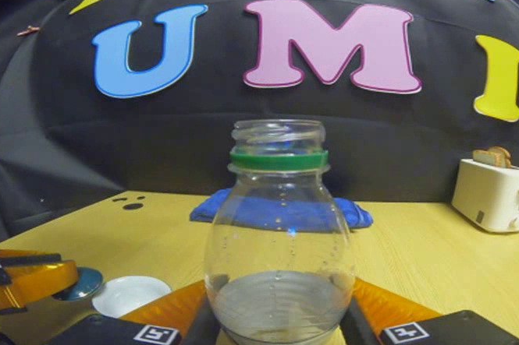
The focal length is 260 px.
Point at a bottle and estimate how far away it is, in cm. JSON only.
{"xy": [278, 259], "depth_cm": 8.9}
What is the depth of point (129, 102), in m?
0.606
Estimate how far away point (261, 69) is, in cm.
53.3
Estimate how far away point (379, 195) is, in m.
0.653
